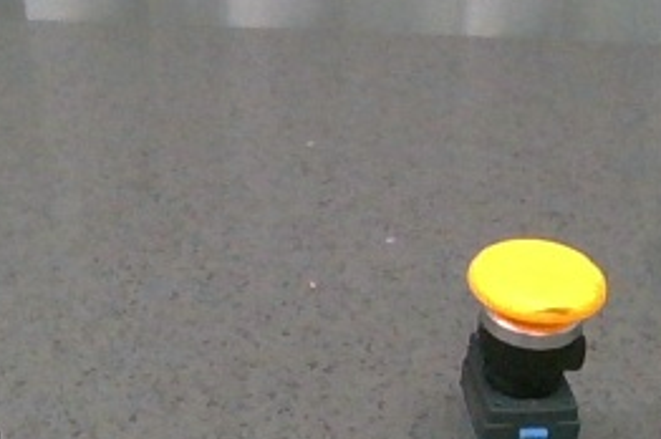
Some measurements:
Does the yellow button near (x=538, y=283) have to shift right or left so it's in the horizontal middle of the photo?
left

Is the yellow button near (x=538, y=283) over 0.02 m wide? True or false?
true

